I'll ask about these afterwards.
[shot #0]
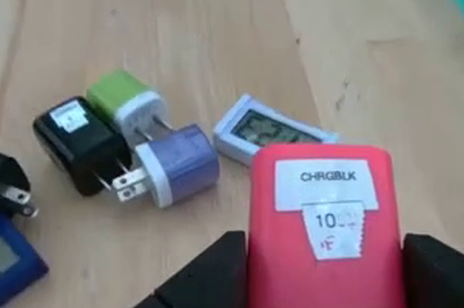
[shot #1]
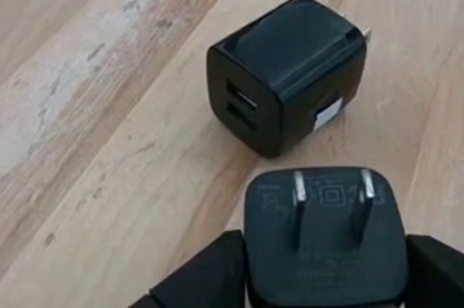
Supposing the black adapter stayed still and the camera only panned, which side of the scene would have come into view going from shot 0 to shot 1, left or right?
left
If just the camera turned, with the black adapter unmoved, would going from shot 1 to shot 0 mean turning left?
no
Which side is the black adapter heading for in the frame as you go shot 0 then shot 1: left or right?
right
